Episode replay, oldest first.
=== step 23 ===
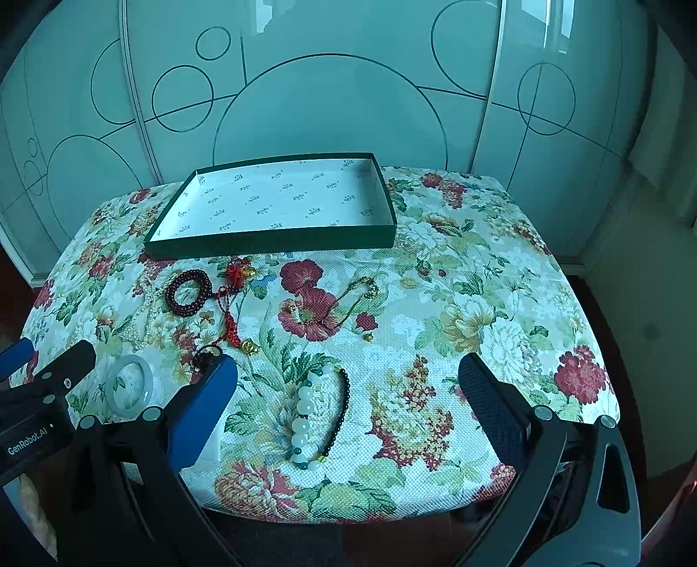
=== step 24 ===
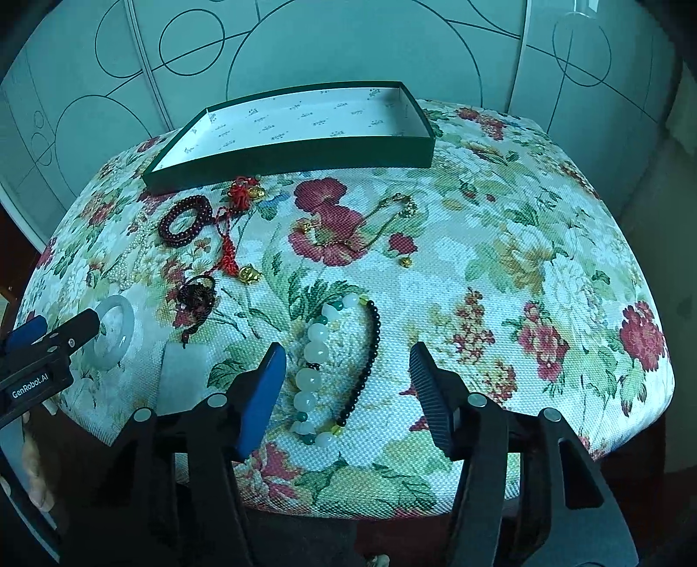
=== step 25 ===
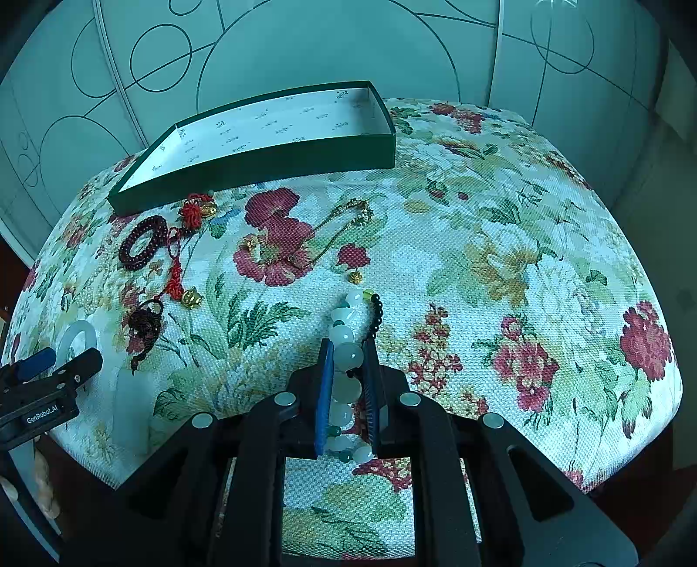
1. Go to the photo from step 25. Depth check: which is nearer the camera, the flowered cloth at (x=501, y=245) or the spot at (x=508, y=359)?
The spot at (x=508, y=359)
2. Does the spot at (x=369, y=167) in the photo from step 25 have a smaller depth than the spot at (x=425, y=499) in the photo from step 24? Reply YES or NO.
NO
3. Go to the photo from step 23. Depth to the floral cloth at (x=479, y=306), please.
10.6 in
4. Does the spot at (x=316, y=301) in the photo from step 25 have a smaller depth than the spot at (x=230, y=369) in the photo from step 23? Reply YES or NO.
NO
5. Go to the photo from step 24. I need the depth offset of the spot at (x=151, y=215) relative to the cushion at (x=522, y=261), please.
2.4 in
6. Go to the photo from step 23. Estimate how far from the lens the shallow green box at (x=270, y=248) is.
12.1 in
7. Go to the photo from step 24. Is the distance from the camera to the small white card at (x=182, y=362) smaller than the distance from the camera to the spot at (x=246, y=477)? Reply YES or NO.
NO
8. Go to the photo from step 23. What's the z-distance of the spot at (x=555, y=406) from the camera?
7.4 in
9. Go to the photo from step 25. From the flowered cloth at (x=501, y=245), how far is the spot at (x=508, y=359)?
3.4 in
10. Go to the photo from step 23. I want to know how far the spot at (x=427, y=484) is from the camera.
6.1 in
